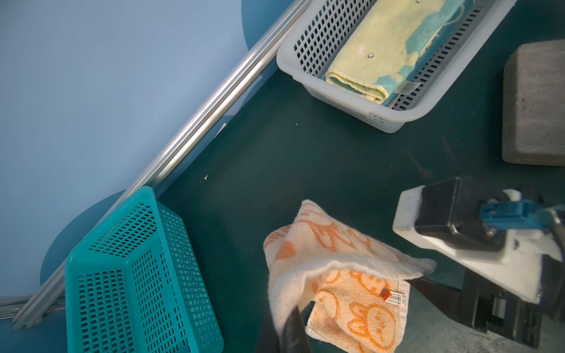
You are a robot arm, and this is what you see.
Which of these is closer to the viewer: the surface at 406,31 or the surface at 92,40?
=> The surface at 92,40
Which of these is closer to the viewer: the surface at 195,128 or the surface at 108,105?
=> The surface at 108,105
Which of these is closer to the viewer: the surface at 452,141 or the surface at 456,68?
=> The surface at 456,68
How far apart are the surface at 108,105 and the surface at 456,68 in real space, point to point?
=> Around 51.3cm
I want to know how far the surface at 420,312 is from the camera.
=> Around 27.4cm
